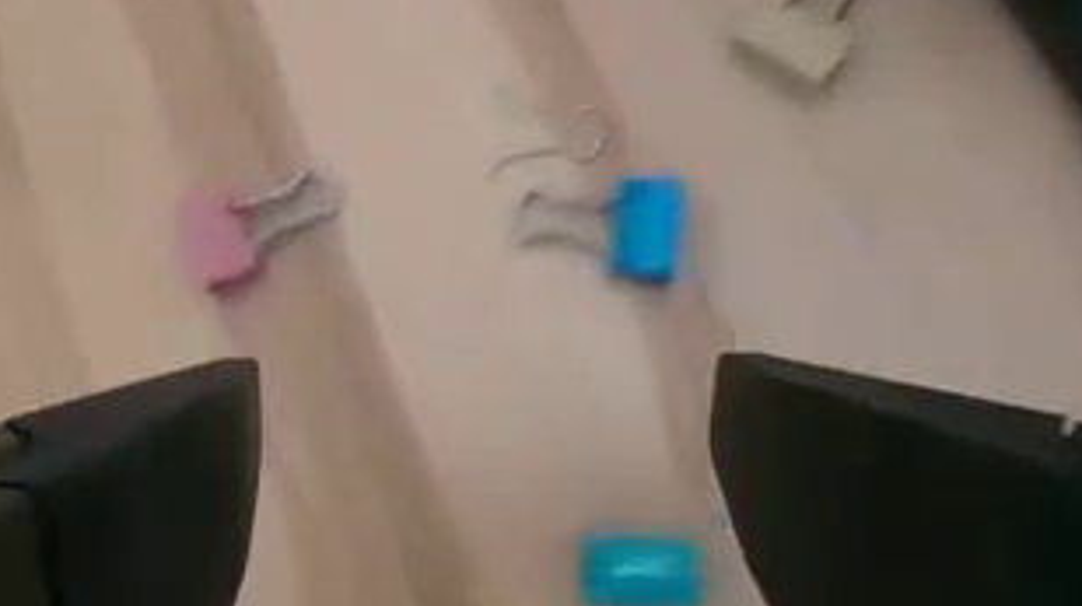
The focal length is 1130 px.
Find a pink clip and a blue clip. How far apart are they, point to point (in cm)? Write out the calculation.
Pink clip: pixel (236, 222), depth ≈ 18.2 cm
Blue clip: pixel (646, 197), depth ≈ 16.6 cm
Offset in the image plane ≈ 6.2 cm
Depth offset = 18.2 - 16.6 = 1.6 cm
Straight-line distance = √(offset in the image plane² + depth offset²) = √(6.2² + 1.6²) = 6.4 cm
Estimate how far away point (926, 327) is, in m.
0.16
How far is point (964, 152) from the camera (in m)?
0.16
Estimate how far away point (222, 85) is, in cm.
19.0
